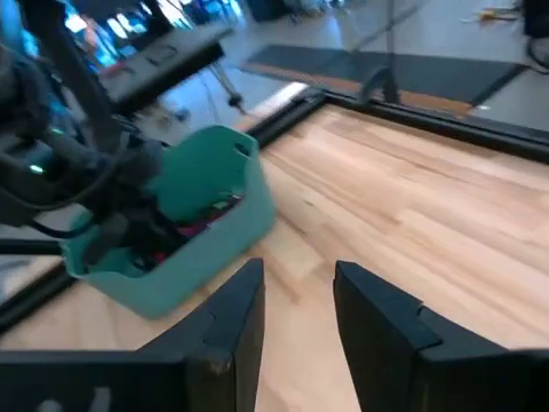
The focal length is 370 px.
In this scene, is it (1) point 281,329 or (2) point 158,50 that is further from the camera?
(2) point 158,50

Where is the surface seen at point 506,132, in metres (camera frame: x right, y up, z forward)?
(0.289, 0.092, 0.463)

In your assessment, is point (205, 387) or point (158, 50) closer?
point (205, 387)

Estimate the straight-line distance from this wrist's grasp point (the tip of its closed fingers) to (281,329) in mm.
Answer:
310

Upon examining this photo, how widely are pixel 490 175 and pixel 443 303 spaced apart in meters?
0.187

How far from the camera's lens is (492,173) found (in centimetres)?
44.5

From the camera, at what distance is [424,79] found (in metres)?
2.396

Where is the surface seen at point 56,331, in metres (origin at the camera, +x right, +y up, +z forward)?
(-0.329, -0.189, 0.547)

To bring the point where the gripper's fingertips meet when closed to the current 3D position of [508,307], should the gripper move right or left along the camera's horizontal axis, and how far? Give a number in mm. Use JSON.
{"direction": "right", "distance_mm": 197}

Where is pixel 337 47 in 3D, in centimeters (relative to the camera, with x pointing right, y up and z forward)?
(58.2, 145.5, 340.4)

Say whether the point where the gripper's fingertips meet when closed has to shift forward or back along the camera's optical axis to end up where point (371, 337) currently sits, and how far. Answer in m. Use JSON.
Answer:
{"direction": "back", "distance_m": 0.031}

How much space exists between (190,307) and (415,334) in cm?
44.5

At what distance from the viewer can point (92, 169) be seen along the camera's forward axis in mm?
394

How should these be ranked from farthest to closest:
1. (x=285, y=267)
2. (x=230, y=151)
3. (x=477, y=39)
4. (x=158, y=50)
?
(x=477, y=39), (x=158, y=50), (x=230, y=151), (x=285, y=267)

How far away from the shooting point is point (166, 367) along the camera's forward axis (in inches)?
1.34

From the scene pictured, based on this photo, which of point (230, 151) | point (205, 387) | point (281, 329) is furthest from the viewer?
point (230, 151)

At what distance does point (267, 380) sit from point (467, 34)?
3003 mm

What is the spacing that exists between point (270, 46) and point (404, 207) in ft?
13.862

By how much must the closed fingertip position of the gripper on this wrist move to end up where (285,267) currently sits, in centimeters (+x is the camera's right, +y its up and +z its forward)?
(0.5, -5.7, 35.3)

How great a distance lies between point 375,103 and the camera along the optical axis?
0.643m

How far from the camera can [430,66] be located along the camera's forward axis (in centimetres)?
249.2

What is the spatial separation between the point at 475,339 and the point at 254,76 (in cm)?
389.2

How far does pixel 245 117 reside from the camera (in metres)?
0.838

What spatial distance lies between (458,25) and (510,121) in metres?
1.416

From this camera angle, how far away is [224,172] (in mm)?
609

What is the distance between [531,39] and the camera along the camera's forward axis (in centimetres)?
212.0

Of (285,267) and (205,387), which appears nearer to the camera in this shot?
(205,387)
